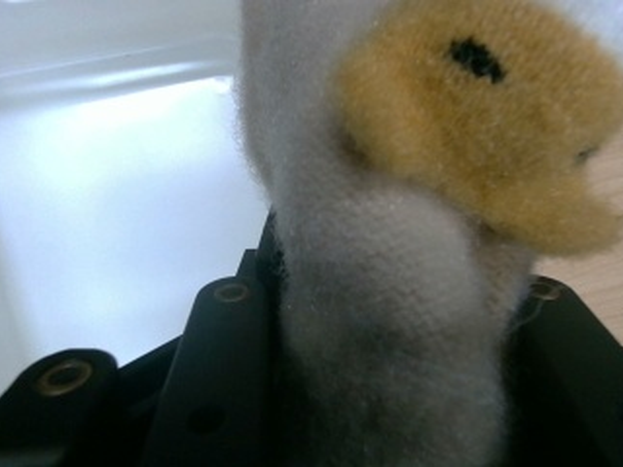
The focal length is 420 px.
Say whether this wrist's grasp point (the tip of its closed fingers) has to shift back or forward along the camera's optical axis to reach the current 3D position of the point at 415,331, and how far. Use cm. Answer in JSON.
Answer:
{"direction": "back", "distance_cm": 5.4}

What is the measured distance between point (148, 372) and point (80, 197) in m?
0.22

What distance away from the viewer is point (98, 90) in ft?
0.83

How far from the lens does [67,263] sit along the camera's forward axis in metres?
0.25

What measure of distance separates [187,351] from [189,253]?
0.20 meters

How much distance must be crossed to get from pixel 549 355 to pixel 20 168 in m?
0.28

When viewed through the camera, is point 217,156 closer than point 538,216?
No

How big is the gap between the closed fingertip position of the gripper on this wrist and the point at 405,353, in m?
0.05

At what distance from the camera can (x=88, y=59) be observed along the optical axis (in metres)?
0.25

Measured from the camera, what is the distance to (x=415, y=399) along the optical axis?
2.37 inches

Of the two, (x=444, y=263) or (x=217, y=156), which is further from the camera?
(x=217, y=156)

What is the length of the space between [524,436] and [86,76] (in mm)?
280

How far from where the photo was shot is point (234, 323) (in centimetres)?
7.1

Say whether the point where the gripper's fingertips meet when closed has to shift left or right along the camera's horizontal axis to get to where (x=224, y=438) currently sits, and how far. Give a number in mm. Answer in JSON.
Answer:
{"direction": "left", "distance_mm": 26}

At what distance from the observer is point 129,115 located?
0.26 metres

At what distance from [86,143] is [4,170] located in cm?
4.6

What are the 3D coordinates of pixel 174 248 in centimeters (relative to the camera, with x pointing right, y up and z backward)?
(-8.3, -0.9, -26.1)

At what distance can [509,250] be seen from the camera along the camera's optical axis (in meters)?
0.06

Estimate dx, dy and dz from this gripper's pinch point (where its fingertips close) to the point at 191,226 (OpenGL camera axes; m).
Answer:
(-0.089, 0.011, -0.151)

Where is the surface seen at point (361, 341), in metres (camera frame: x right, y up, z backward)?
(0.007, -0.016, -0.061)

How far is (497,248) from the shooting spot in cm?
6.1

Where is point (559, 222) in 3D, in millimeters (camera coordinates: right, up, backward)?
(35, 2, -58)

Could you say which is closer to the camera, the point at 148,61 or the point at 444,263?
the point at 444,263

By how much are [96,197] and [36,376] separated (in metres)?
0.21

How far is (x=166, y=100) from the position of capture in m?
0.26
